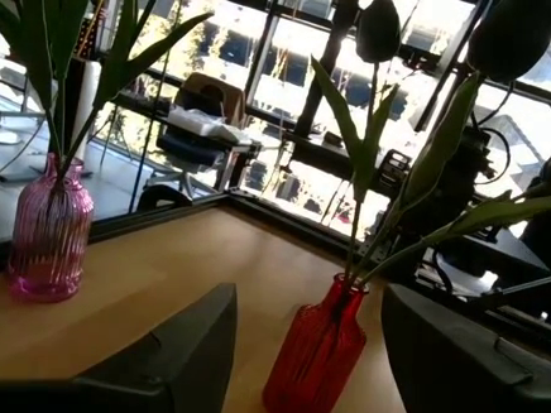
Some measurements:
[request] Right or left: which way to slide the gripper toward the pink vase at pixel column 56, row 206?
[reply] left
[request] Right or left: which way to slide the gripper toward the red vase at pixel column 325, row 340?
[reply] right
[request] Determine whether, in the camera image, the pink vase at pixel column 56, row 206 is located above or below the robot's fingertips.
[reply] above
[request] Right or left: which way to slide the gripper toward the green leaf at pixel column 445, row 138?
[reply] right
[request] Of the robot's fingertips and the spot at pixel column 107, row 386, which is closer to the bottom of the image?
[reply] the spot at pixel column 107, row 386
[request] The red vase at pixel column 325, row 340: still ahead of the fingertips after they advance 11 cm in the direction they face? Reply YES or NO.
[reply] YES
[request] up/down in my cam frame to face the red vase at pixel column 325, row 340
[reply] down
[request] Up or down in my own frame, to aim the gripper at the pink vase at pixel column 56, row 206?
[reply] down
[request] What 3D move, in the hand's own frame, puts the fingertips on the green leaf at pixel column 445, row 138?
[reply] 8.9 cm to the right, 2.5 cm up, 14.5 cm forward
